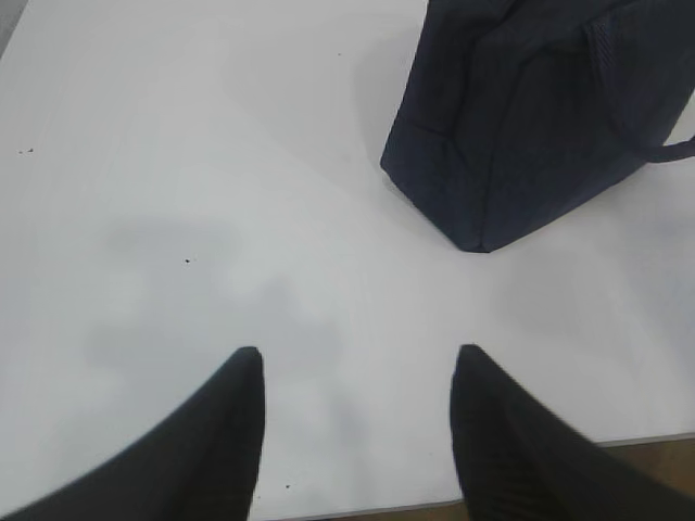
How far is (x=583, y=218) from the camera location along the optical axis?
45.6 centimetres

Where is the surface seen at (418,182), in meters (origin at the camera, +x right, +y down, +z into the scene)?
(0.058, -0.049, 0.433)

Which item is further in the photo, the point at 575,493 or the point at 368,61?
the point at 368,61

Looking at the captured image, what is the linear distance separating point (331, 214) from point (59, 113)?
0.961 ft

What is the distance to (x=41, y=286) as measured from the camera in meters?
0.416

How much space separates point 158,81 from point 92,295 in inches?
9.79

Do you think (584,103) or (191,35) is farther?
(191,35)

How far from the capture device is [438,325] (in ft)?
1.310

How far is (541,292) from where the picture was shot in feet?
1.363

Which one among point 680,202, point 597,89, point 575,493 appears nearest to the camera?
point 575,493

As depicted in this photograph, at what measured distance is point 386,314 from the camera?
0.404 metres

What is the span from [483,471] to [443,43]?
0.302 metres

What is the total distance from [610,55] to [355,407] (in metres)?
0.270

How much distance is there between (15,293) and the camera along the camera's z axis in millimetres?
412

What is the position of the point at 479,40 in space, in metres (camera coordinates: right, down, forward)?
(0.081, -0.124, 0.331)

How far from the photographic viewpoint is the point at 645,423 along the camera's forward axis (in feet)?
1.181

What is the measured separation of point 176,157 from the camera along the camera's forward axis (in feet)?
1.615

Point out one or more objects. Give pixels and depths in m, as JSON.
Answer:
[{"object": "lunch bag", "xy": [532, 121], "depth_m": 0.341}]
